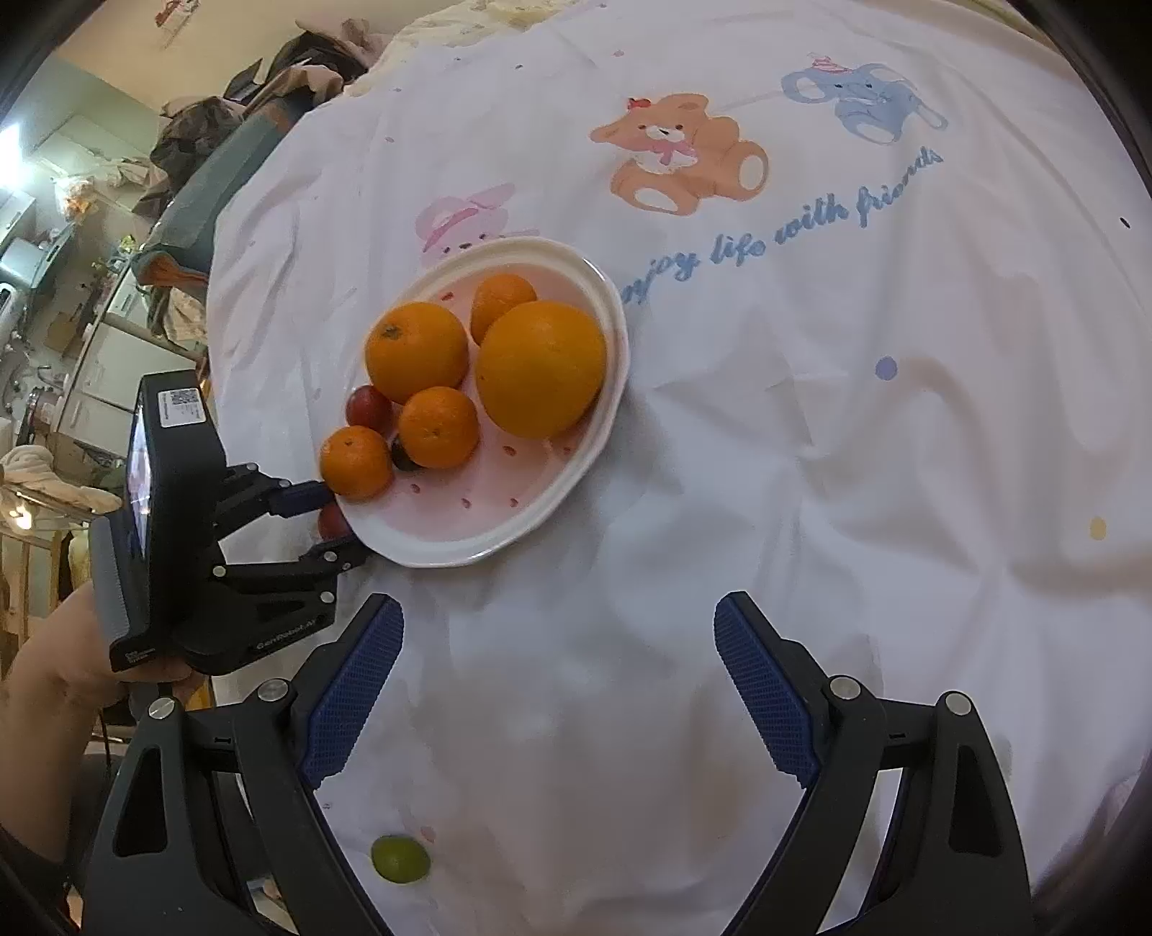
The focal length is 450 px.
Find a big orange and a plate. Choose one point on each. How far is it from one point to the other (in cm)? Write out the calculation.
Big orange: at (541, 362), depth: about 17.4 cm
Plate: at (433, 518), depth: about 23.8 cm
Offset across the image: about 9.2 cm
Depth offset = 23.8 - 17.4 = 6.4 cm
Distance = sqrt(offset across the image^2 + depth offset^2) = sqrt(9.2^2 + 6.4^2) = 11.2 cm
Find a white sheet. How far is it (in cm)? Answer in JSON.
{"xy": [914, 534], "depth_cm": 12.9}
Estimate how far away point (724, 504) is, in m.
0.166
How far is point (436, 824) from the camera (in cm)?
17.0
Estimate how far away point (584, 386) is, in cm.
18.3
